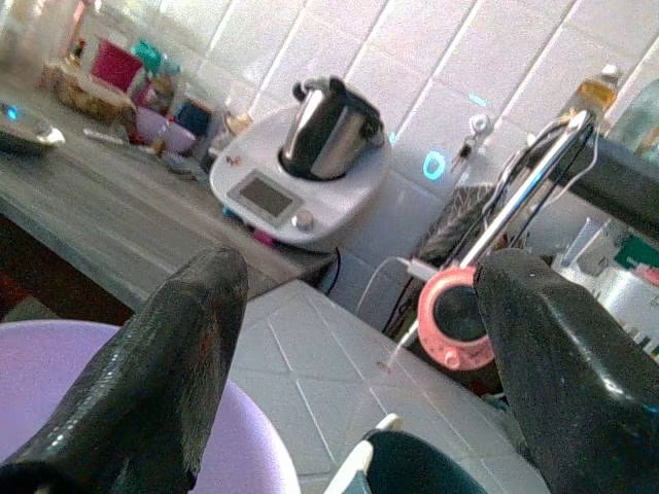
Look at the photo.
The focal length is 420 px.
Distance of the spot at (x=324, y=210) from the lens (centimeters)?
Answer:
About 79.6 centimeters.
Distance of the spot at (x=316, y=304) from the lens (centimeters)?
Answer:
About 63.2 centimeters.
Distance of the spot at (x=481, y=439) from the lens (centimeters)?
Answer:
About 50.1 centimeters.
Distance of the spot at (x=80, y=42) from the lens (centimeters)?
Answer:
About 98.8 centimeters.
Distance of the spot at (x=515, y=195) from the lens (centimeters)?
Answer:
About 63.4 centimeters.
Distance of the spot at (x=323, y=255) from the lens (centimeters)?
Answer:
About 90.9 centimeters.
